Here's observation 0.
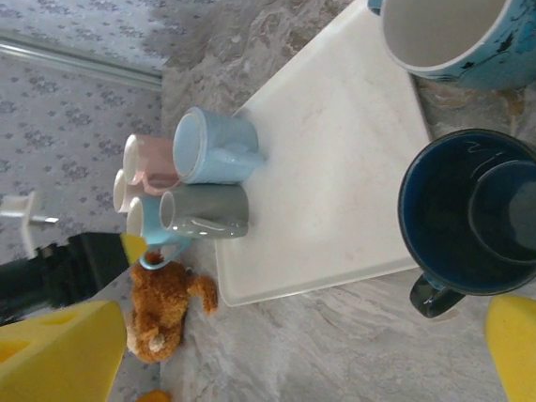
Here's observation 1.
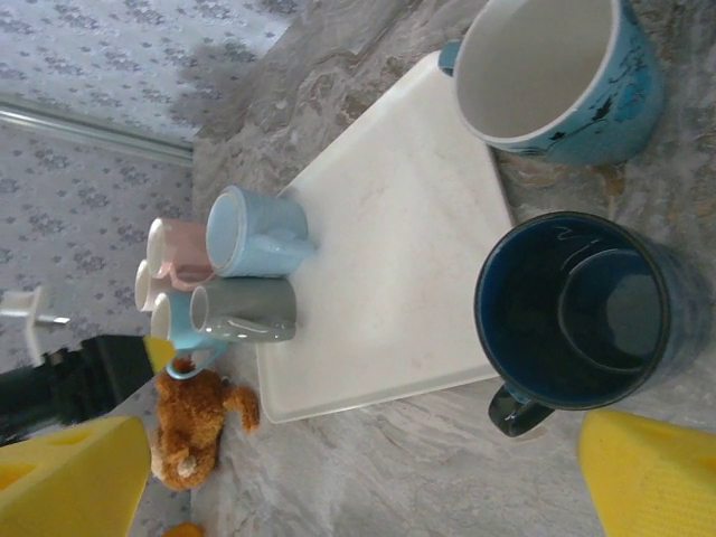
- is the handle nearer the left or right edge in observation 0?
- Right
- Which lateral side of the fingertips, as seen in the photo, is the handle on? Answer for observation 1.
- Right
